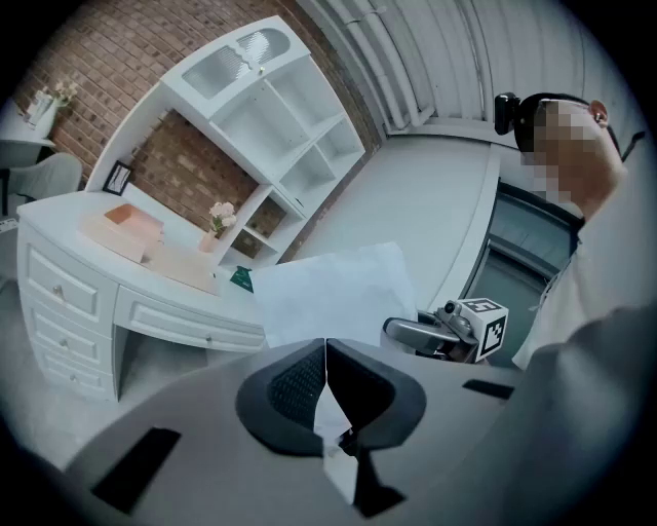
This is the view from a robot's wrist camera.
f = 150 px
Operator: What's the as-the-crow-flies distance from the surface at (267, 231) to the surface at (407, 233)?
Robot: 966 mm
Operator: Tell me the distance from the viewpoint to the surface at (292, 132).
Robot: 725 mm
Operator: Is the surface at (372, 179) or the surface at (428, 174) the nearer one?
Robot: the surface at (428, 174)
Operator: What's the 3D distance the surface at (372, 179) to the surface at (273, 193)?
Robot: 947 mm
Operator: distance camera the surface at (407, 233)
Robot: 910 mm
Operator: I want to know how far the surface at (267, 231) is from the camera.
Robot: 1104 mm
